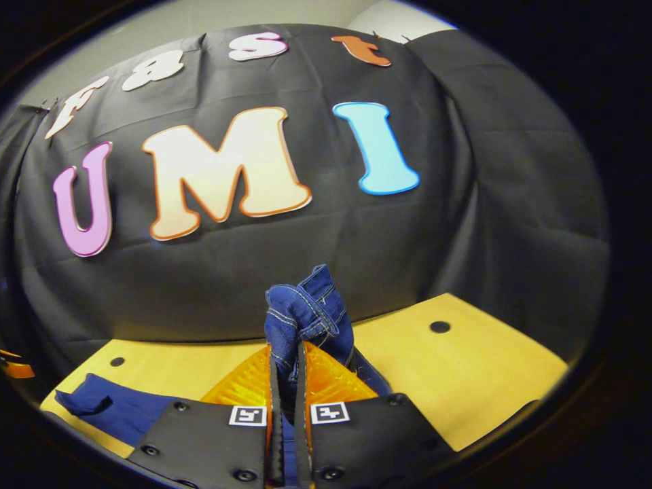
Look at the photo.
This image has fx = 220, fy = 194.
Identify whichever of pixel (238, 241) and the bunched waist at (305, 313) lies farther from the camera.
pixel (238, 241)

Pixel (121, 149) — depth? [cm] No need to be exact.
roughly 35 cm

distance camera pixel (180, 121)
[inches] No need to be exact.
roughly 15 in

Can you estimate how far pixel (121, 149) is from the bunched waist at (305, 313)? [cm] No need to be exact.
roughly 70 cm

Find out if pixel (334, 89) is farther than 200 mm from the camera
yep

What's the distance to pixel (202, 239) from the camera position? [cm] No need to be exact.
roughly 47 cm

